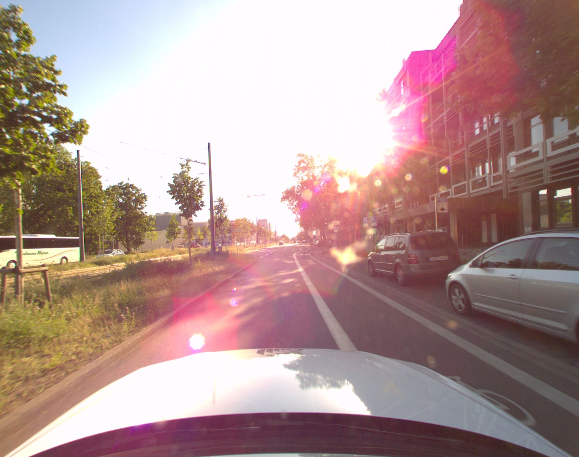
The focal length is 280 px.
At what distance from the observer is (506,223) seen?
75.1ft

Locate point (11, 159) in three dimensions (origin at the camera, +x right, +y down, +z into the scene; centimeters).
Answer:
(-479, -116, 469)

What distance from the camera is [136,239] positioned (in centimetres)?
6127

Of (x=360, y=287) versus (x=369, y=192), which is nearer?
(x=360, y=287)

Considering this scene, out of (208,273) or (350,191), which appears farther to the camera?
(350,191)

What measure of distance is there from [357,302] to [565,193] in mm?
14612

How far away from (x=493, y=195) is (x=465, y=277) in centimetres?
1703

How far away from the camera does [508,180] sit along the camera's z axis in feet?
65.6

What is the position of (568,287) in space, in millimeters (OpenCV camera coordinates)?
(3387, 725, 3603)

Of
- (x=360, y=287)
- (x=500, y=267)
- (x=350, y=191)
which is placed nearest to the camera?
(x=500, y=267)

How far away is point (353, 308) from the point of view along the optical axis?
653cm

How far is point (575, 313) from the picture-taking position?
351 cm

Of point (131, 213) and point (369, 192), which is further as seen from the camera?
point (131, 213)

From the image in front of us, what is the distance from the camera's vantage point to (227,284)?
10235 mm

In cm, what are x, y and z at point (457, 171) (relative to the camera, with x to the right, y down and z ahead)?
(1575, -531, 2790)

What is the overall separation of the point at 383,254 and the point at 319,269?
5474 mm

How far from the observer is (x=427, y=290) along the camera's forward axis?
26.9 ft

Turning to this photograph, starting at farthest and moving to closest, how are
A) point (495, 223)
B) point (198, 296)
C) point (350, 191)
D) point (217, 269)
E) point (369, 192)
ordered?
point (350, 191) > point (495, 223) > point (369, 192) > point (217, 269) > point (198, 296)

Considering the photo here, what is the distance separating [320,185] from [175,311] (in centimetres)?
4249

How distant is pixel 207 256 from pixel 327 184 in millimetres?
31576

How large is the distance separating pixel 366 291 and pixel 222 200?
20613mm

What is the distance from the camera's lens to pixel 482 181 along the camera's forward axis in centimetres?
2418

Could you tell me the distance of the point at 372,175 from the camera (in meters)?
17.1
